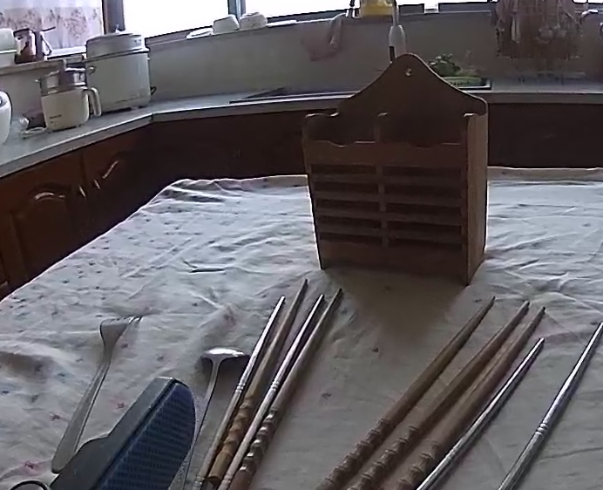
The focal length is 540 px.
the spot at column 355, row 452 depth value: 26 cm
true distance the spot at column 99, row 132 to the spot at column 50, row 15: 99 cm
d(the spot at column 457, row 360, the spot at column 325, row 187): 20 cm
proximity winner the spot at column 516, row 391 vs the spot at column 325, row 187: the spot at column 516, row 391
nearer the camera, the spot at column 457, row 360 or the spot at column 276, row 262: the spot at column 457, row 360
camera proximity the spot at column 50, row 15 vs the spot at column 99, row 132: the spot at column 99, row 132
